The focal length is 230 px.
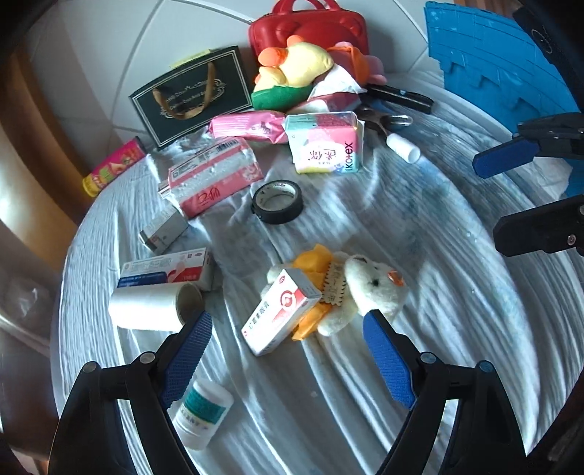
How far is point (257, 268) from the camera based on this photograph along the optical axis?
212 mm

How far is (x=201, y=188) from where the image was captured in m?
0.251

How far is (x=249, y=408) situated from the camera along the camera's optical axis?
134 millimetres

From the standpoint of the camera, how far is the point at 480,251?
16.7 cm

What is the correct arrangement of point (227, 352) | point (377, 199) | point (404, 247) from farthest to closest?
point (377, 199) → point (404, 247) → point (227, 352)

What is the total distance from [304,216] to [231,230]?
81 millimetres

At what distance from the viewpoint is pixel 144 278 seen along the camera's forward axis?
0.207 m

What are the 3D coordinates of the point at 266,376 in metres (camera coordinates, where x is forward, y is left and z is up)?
(0.151, 0.016, -0.096)

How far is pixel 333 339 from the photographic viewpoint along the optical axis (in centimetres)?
16.0

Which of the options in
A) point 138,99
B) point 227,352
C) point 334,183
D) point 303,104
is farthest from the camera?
point 138,99

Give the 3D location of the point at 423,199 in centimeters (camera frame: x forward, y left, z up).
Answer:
(21.8, -15.3, 5.6)

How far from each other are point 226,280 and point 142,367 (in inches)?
5.81

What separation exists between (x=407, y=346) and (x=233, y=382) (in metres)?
0.136

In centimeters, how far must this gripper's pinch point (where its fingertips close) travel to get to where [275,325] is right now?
2.4

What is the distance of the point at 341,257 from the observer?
0.177 metres

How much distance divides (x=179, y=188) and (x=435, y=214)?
29.4 centimetres

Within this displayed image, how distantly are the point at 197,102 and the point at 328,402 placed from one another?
1.904ft

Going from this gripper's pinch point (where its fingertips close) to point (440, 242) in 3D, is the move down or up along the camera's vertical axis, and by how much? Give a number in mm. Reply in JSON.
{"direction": "up", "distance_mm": 42}

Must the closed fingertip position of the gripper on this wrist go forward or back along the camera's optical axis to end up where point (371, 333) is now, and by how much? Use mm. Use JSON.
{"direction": "back", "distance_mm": 30}

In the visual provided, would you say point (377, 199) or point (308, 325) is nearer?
point (308, 325)

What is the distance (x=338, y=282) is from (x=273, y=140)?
20.4 centimetres

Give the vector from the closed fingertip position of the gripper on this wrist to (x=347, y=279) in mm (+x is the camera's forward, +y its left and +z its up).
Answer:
(20, -41, 14)

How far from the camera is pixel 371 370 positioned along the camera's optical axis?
0.141 m

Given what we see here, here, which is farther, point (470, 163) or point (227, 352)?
point (470, 163)

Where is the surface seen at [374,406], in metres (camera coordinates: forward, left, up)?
(0.125, -0.062, -0.113)

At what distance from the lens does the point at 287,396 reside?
14.1 cm

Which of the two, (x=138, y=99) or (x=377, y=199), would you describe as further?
(x=138, y=99)
